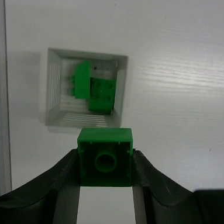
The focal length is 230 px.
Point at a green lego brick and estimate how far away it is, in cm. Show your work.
Location: (104, 161)
Endpoints: (104, 128), (104, 186)
Size in the image = 186 − 128 = 58 px
Physical size ≈ 3.5 cm
Depth = focal length × physical size ÷ size in the image = 230 × 3.5 ÷ 58 = 13.9 cm
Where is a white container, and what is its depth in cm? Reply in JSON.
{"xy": [63, 104], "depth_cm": 31.8}
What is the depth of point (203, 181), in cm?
37.1
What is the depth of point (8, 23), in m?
0.29
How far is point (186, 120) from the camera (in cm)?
34.5
